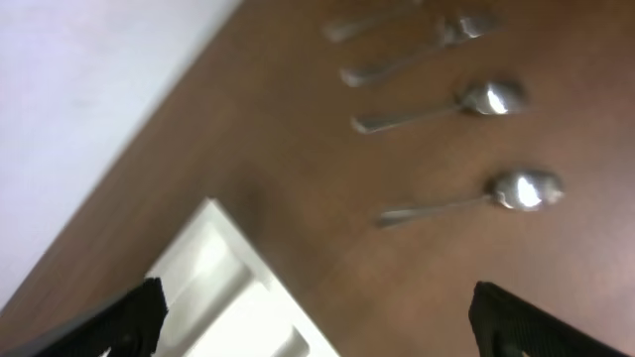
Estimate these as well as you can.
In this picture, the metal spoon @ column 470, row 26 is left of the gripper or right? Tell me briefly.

From what I can see, right.

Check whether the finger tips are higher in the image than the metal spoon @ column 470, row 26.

Nope.

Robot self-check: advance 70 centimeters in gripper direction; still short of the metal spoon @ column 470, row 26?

Nope

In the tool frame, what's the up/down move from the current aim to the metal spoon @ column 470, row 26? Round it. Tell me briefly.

About 8 centimeters up.

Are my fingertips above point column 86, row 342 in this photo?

Yep.

